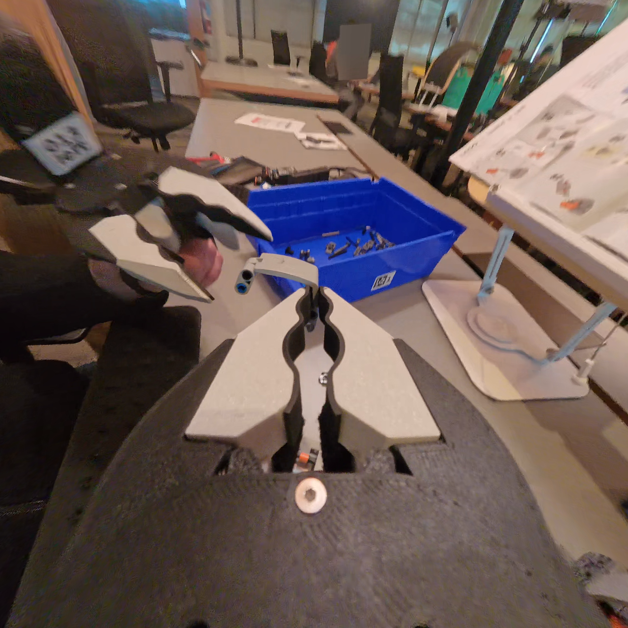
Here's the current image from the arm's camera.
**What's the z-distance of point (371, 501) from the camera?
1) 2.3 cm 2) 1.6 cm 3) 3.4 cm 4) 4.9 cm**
4

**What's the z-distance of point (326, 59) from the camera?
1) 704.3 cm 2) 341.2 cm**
2

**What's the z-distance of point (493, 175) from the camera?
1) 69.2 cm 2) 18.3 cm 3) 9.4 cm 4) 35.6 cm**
4

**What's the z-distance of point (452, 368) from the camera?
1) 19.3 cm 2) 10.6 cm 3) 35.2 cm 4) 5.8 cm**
3

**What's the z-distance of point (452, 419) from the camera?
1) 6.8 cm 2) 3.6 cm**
1

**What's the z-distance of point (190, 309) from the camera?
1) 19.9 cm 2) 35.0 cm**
2

